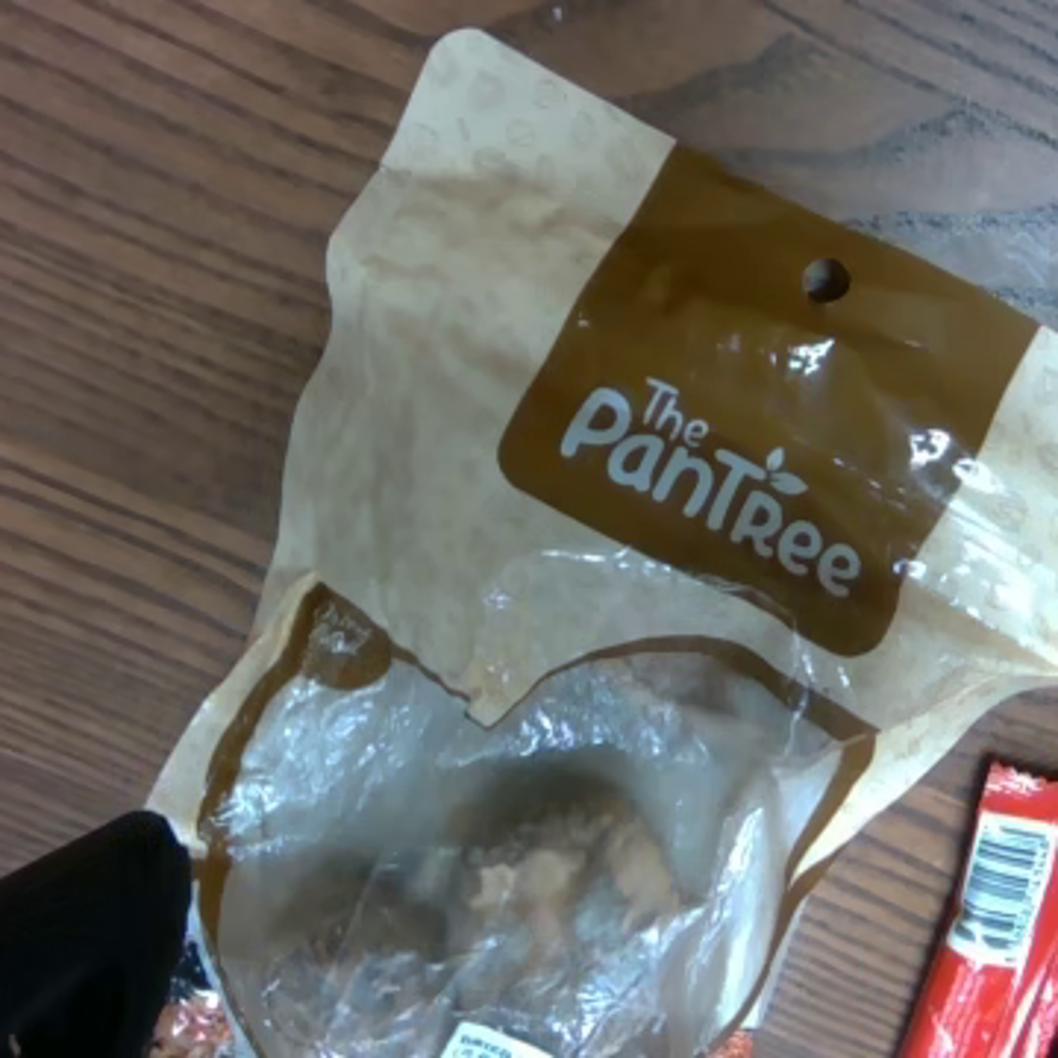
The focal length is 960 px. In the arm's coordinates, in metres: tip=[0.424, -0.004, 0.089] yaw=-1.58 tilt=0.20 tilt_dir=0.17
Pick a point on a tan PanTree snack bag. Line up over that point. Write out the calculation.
Tan PanTree snack bag: pixel (733, 504)
Where the gripper would land: (681, 631)
Error right in the image: about 0.008 m
Error up in the image: about 0.022 m
Image right, in the arm's axes = (cos(yaw), sin(yaw)) = (cos(-1.58), sin(-1.58)) = (-0.009, -1.000)
Image up, in the arm's axes = (-sin(yaw), cos(yaw)) = (1.000, -0.009)
Move = error right * image right + error up * image up = 0.008 * (-0.009, -1.000) + 0.022 * (1.000, -0.009) = (0.022, -0.008) m
New position = tip + move = (0.424, -0.004) + (0.022, -0.008) = (0.446, -0.012) m
Distance to move = sqrt(0.022^2 + (-0.008)^2) = 0.023 m
Lined up before moving (within 0.02 m)? 0.023 >= 0.02, so no
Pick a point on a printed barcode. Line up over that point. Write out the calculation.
Printed barcode: pixel (1012, 850)
Where the gripper would land: (681, 631)
Error right in the image: about 0.066 m
Error up in the image: about -0.051 m
Image right, in the arm's axes = (cos(yaw), sin(yaw)) = (cos(-1.58), sin(-1.58)) = (-0.009, -1.000)
Image up, in the arm's axes = (-sin(yaw), cos(yaw)) = (1.000, -0.009)
Move = error right * image right + error up * image up = 0.066 * (-0.009, -1.000) + (-0.051) * (1.000, -0.009) = (-0.052, -0.066) m
New position = tip + move = (0.424, -0.004) + (-0.052, -0.066) = (0.372, -0.070) m
Distance to move = sqrt((-0.052)^2 + (-0.066)^2) = 0.084 m
Lined up before moving (within 0.02 m)? 0.084 >= 0.02, so no
